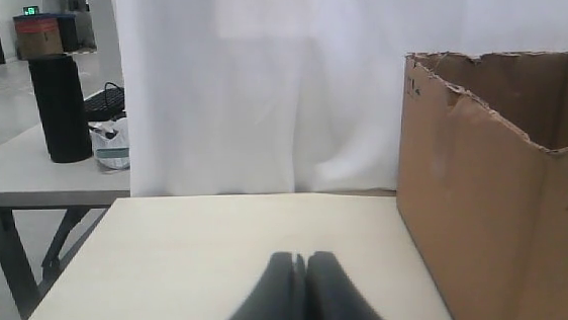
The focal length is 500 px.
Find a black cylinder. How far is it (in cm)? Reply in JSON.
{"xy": [54, 73], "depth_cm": 93.1}
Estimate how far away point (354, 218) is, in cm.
63.2
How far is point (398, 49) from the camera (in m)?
0.638
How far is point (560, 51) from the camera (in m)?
0.630
